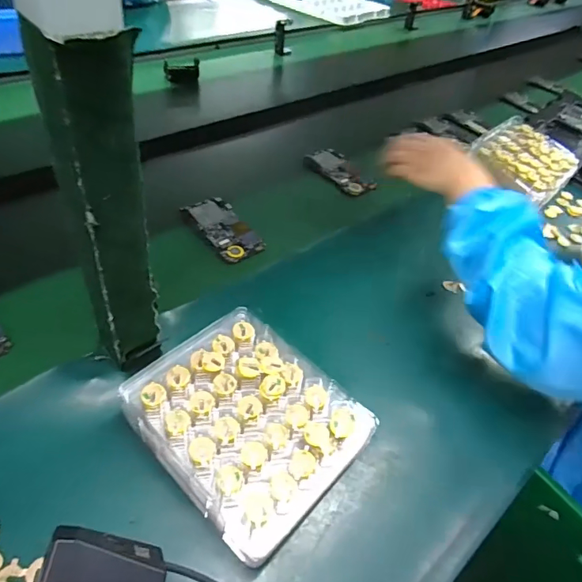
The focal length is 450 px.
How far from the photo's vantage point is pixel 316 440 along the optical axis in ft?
1.20

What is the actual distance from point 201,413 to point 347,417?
12.3 cm

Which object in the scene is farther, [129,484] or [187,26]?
[187,26]

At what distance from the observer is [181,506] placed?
0.39 m

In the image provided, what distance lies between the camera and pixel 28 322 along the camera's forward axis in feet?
1.54

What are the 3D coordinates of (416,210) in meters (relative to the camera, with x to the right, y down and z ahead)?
(0.186, -0.119, 0.670)

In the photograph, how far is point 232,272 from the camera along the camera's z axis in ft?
1.83

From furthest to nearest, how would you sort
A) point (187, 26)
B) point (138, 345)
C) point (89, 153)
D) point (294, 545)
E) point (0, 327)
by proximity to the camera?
point (187, 26)
point (0, 327)
point (138, 345)
point (294, 545)
point (89, 153)

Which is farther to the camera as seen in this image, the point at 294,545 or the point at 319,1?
the point at 319,1

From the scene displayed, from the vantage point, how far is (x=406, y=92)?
0.99m

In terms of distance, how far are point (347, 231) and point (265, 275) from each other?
0.17 meters

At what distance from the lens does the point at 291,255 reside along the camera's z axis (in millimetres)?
595

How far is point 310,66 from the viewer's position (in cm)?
109.3

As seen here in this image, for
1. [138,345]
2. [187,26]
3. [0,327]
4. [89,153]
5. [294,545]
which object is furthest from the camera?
[187,26]

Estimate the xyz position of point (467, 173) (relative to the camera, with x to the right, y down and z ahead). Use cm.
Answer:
(22.0, -14.6, 56.4)

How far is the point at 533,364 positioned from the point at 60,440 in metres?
0.43

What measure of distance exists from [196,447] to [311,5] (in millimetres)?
1255

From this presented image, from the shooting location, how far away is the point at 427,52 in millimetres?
1331

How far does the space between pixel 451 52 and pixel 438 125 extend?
730mm

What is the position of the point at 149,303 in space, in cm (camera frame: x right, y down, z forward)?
(-12.2, 1.1, 38.9)

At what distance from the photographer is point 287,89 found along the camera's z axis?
3.484 feet

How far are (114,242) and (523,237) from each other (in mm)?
397
